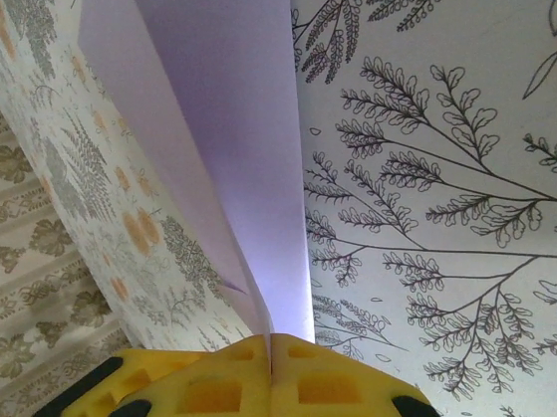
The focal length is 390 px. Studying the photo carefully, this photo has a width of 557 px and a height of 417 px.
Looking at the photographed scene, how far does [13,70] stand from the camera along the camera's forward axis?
0.39m

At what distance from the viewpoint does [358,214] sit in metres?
0.12

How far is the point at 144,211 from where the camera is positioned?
0.28 m

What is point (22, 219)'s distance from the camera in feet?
2.09

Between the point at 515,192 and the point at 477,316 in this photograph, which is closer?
the point at 515,192

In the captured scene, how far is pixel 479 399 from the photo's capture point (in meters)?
0.12

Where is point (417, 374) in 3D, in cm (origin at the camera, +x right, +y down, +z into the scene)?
(4.8, 5.7, 13.5)

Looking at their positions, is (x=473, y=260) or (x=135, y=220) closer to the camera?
(x=473, y=260)

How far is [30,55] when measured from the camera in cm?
32.2

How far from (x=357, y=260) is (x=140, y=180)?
172 millimetres

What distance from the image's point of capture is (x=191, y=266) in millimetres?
253

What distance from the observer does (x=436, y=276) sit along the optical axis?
11.0 cm

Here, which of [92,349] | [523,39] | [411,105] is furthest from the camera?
[92,349]

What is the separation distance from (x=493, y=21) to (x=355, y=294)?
0.10m

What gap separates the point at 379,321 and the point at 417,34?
9.4 centimetres

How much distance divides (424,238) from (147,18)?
0.12 meters

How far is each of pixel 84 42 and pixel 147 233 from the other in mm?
137

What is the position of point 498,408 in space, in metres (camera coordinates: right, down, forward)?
(0.064, 0.059, 0.115)

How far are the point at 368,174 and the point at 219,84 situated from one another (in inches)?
2.25

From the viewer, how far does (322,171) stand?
125mm

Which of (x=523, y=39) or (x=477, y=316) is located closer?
(x=523, y=39)

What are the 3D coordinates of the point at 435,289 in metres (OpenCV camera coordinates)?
(0.045, 0.023, 0.113)

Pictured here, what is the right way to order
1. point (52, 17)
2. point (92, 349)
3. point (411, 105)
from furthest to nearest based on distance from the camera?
1. point (92, 349)
2. point (52, 17)
3. point (411, 105)
